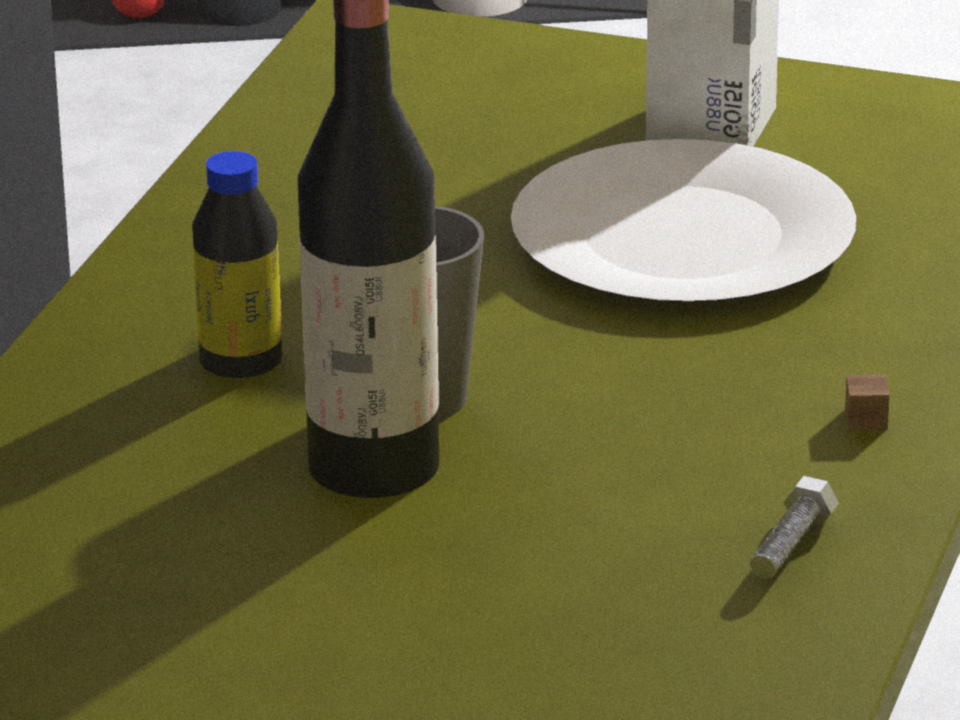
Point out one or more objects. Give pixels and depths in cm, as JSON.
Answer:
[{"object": "block", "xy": [867, 402], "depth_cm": 227.1}, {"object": "bolt", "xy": [794, 524], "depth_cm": 215.6}]

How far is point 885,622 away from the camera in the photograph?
6.905 ft

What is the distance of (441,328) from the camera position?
2257 mm

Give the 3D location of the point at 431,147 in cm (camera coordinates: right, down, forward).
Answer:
(-3.2, -14.2, 260.2)

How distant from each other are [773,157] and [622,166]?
0.325 feet

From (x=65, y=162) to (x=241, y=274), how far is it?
1.708 m

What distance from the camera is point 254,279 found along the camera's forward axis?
7.576ft

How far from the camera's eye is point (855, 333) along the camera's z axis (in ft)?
7.803

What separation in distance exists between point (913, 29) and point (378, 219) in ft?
7.181

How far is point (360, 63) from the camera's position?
2.109m

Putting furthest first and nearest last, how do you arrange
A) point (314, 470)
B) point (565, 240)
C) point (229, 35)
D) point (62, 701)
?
point (229, 35) > point (565, 240) > point (314, 470) > point (62, 701)

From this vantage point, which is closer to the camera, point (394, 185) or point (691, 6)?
point (394, 185)

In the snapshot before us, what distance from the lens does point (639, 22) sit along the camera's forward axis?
167.71 inches

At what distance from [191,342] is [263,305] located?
0.250 ft

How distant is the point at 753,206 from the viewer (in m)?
2.515

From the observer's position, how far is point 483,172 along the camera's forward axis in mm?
2570

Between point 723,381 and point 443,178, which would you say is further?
point 443,178

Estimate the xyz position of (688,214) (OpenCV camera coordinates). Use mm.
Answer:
(134, -94, 2507)
